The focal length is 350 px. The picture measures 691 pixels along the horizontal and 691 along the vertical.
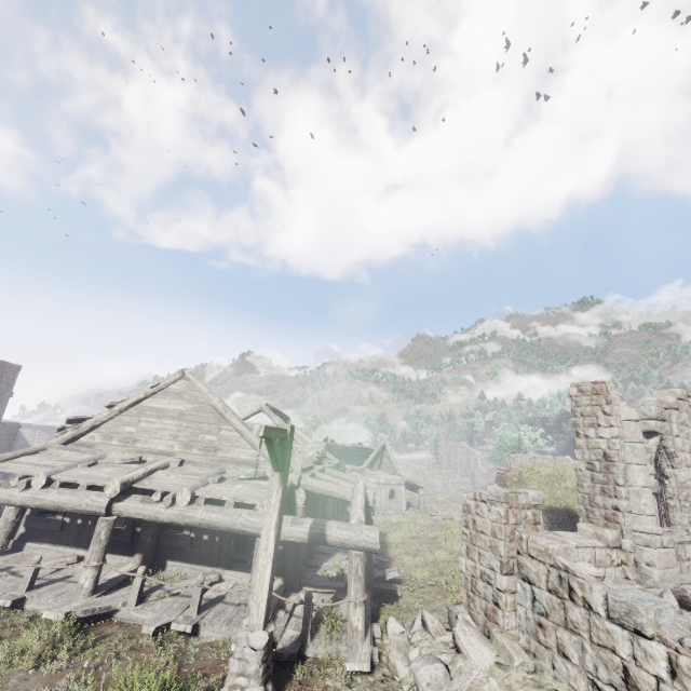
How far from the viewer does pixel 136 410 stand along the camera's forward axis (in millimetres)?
12383

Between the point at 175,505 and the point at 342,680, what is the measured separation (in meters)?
5.53

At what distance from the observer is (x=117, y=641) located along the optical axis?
7.41 m

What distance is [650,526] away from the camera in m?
9.41

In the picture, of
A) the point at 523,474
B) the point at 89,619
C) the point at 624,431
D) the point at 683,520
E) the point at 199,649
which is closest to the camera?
the point at 199,649

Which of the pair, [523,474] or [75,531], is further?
[523,474]

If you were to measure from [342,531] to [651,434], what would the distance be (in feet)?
36.3

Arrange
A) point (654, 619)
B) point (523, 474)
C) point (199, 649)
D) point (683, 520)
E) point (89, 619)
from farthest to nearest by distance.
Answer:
point (523, 474) > point (683, 520) > point (89, 619) > point (199, 649) > point (654, 619)

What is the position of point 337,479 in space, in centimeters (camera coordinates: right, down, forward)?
(-31, 519, 1333)

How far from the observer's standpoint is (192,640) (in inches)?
302

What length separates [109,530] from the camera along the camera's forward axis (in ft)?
29.1

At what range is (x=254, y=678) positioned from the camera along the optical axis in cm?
576

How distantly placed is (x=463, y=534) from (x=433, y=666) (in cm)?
277

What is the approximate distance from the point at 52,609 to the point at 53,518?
14.6 feet

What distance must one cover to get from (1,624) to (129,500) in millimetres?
3067

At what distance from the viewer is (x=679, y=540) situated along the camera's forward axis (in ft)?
35.6

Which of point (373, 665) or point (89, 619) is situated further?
point (89, 619)

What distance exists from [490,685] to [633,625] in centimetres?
265

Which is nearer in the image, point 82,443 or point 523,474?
point 82,443

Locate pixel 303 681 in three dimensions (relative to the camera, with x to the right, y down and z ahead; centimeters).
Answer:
(-82, 662, 680)

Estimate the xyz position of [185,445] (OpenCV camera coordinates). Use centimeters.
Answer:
(-551, 343, 1188)

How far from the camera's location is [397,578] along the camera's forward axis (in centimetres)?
1205

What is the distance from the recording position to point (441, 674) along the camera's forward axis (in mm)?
6480
